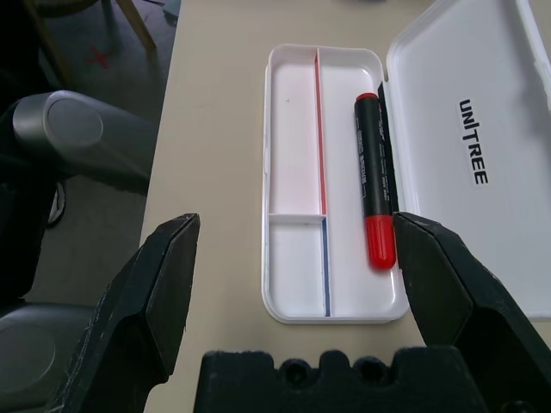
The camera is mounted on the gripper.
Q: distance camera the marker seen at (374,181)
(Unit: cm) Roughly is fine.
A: approximately 22 cm
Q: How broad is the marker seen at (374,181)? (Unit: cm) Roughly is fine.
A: approximately 2 cm
